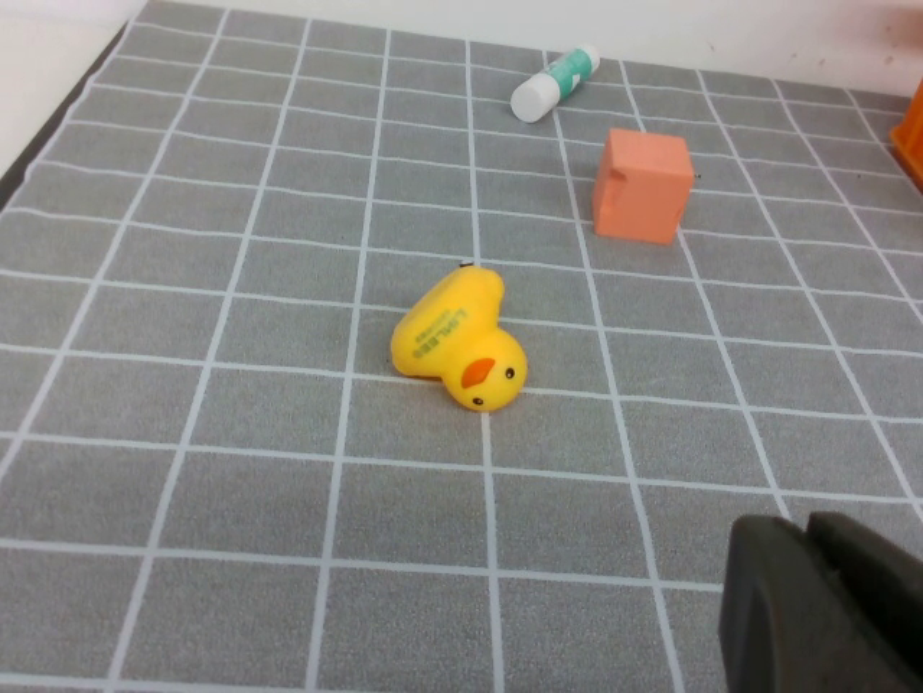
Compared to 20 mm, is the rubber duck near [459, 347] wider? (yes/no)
yes
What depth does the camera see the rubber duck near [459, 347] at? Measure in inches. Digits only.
11.7
